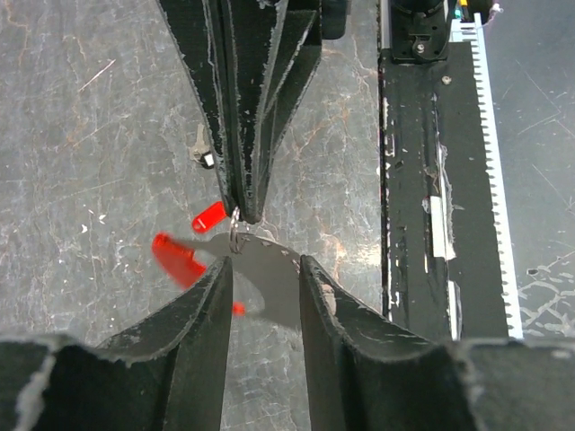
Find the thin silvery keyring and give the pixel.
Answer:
(235, 235)

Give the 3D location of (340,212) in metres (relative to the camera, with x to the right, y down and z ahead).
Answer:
(0.060, -0.004, 0.443)

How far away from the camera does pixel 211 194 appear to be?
46.1 cm

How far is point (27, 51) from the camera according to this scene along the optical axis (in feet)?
1.836

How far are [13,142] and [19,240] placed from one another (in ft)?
0.478

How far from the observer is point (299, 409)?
37.6 centimetres

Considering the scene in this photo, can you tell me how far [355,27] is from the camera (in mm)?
532

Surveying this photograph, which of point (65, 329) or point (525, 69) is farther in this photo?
point (525, 69)

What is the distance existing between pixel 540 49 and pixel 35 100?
674mm

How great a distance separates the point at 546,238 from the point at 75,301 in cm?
51.7

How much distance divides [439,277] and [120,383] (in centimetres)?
41.0

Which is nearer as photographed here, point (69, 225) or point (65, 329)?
point (65, 329)

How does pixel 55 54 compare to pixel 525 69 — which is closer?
pixel 525 69

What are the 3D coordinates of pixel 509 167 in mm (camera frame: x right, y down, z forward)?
(249, -54, 446)

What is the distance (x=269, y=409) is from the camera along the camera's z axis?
0.377m

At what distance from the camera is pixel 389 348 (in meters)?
0.069

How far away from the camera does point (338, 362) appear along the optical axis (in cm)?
6.9

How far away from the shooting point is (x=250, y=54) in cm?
11.2
